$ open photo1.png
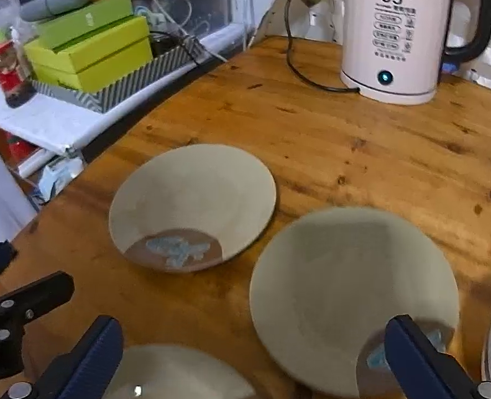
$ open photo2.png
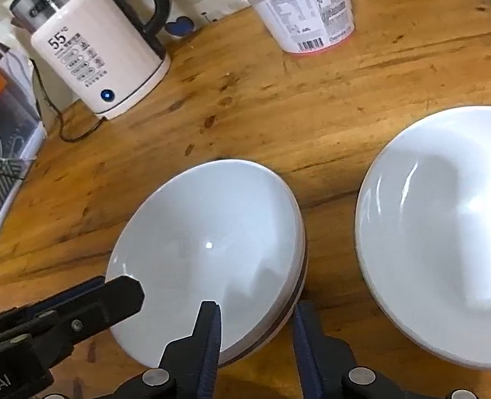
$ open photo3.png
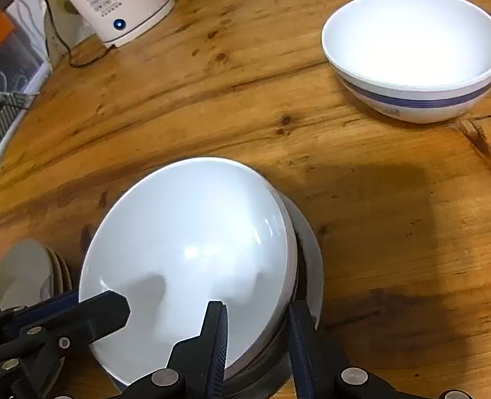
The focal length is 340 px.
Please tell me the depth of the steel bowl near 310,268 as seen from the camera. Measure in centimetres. 13.9 cm.
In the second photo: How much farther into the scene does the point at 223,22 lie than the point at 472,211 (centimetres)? 35.7 cm.
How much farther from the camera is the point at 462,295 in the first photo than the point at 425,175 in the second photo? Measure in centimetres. 8.5 cm.
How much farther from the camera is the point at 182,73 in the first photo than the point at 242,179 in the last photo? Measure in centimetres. 40.6 cm.
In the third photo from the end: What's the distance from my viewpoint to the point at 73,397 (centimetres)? 6.9 cm.
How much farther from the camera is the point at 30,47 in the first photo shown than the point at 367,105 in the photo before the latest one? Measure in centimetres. 28.4 cm.
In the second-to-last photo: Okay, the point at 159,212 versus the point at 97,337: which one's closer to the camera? The point at 159,212.
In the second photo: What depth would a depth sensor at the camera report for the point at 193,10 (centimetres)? 50.0 cm.
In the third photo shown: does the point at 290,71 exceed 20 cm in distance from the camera Yes.
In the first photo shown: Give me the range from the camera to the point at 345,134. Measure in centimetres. 36.9 cm.
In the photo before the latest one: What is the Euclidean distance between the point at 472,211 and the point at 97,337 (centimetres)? 26.8 cm.
